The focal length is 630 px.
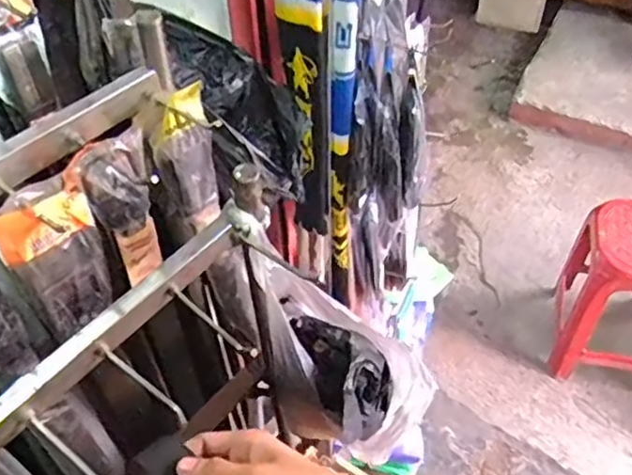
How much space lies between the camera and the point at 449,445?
163.6 cm

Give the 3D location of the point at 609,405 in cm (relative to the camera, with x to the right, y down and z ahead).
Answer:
(87.4, 49.9, 180.5)

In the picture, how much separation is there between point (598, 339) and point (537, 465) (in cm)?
40.7

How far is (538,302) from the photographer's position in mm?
2155

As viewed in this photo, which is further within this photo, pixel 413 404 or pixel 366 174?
pixel 366 174

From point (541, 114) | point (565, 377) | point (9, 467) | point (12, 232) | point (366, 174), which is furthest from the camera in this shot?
point (541, 114)

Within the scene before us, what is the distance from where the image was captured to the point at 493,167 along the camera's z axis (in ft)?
8.412

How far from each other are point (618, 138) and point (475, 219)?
720 mm

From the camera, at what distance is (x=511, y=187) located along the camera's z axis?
250.9cm

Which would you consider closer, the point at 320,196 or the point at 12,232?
the point at 12,232

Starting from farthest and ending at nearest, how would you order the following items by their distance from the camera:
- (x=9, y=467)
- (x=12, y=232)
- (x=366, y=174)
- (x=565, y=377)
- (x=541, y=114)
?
(x=541, y=114)
(x=565, y=377)
(x=366, y=174)
(x=9, y=467)
(x=12, y=232)

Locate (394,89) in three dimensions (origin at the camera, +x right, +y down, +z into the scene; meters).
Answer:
(0.096, -0.178, 0.750)

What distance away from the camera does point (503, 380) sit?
1.838 m

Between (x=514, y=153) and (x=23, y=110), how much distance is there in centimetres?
229.5

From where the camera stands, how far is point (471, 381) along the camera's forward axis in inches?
70.65

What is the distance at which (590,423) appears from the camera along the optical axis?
175.4 centimetres

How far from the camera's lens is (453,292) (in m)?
2.108

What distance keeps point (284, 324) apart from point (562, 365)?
4.942ft

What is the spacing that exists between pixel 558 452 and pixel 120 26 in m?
1.535

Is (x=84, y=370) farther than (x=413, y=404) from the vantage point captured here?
No

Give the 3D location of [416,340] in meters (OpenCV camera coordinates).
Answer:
(0.277, 0.279, 1.702)

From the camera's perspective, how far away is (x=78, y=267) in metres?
0.532

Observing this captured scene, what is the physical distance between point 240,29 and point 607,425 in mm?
1512
